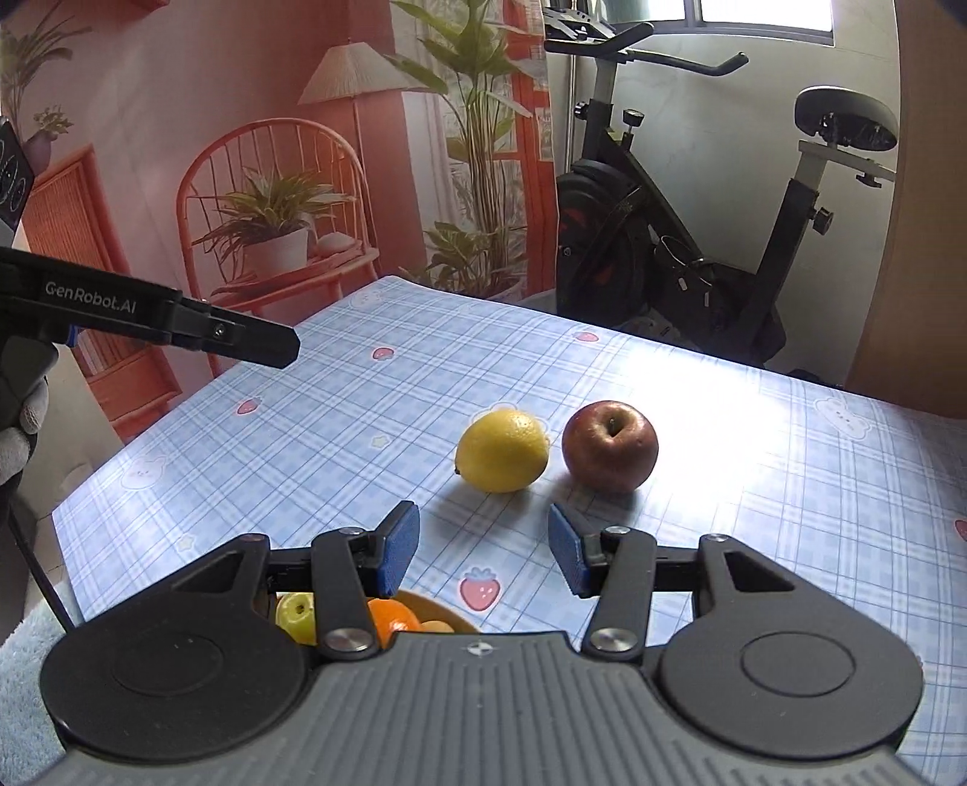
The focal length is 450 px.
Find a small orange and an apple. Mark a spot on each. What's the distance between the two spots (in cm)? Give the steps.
Small orange: pixel (391, 618), depth ≈ 18.5 cm
Apple: pixel (609, 443), depth ≈ 27.3 cm
Offset across the image ≈ 14.0 cm
Depth offset = 27.3 - 18.5 = 8.8 cm
Total distance = sqrt(offset across the image^2 + depth offset^2) = sqrt(14.0^2 + 8.8^2) = 16.5 cm
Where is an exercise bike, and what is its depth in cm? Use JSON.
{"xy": [629, 257], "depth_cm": 109.1}
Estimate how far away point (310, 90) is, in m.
0.693
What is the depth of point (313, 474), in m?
0.351
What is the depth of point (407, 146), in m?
0.861
